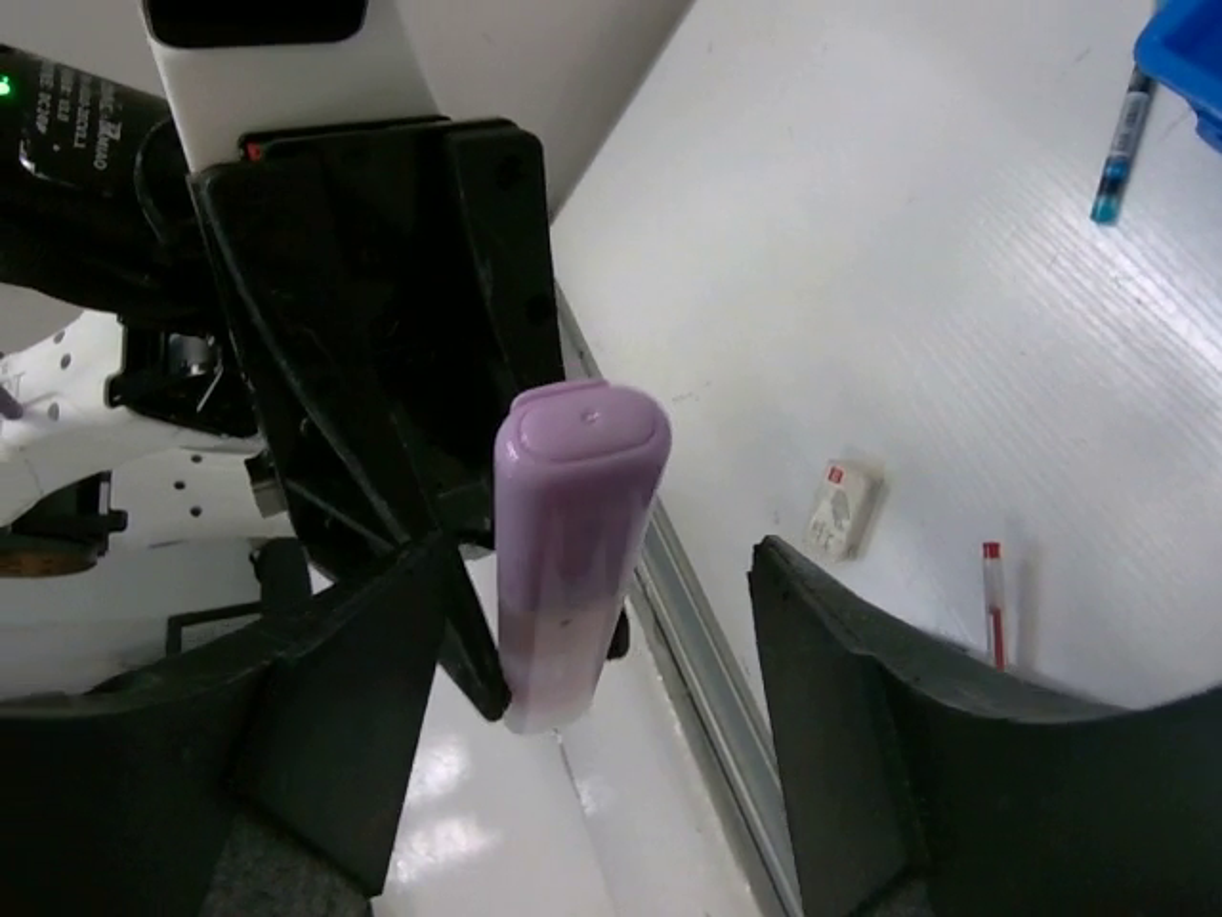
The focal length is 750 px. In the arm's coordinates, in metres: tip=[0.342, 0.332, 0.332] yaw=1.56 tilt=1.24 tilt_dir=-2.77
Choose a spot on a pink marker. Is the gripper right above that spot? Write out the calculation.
Pink marker: at (583, 447)
Going straight down, the gripper lands at: (1100, 578)
Offset right in the picture ≈ 0.043 m (measured in the arm's xy plane; from this camera angle, the point appears left of the landing spot)
Offset up in the picture ≈ 0.008 m
Picture right, in the arm's axes = (cos(yaw), sin(yaw)) = (cos(1.56), sin(1.56)) = (0.011, 1.000)
Picture up, in the arm's axes = (-sin(yaw), cos(yaw)) = (-1.000, 0.011)
Move = offset right × picture right + offset up × picture up = 0.043 × (0.011, 1.000) + 0.008 × (-1.000, 0.011) = (-0.008, 0.043) m
New position = tip + move = (0.342, 0.332) + (-0.008, 0.043) = (0.334, 0.375) m
Distance to move = √((-0.008)² + 0.043²) = 0.044 m
Lined up (within 0.02 m)? 0.044 ≥ 0.02, so no
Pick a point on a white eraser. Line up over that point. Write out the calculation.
White eraser: at (850, 486)
Going straight down, the gripper lands at: (1100, 578)
Offset right in the picture ≈ -0.122 m
Offset up in the picture ≈ 0.057 m
Picture right, in the arm's axes = (cos(yaw), sin(yaw)) = (cos(1.56), sin(1.56)) = (0.011, 1.000)
Picture up, in the arm's axes = (-sin(yaw), cos(yaw)) = (-1.000, 0.011)
Move = offset right × picture right + offset up × picture up = -0.122 × (0.011, 1.000) + 0.057 × (-1.000, 0.011) = (-0.058, -0.121) m
New position = tip + move = (0.342, 0.332) + (-0.058, -0.121) = (0.284, 0.211) m
Distance to move = √((-0.058)² + (-0.121)²) = 0.134 m
Lined up to begin with (within 0.02 m)? 0.134 ≥ 0.02, so no
